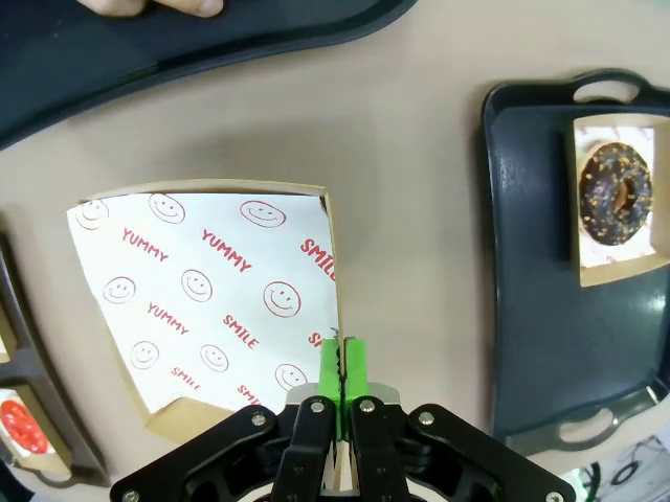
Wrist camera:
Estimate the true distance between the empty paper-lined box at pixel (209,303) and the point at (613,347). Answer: 42.6 centimeters.
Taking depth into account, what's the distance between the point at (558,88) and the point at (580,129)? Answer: 3.8 centimeters.
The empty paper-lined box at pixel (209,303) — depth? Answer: 15.6 centimeters.
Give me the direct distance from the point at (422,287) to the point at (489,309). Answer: 7.1 centimeters.
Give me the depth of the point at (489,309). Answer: 33.3 centimeters.
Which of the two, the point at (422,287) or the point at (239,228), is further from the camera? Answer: The point at (422,287).
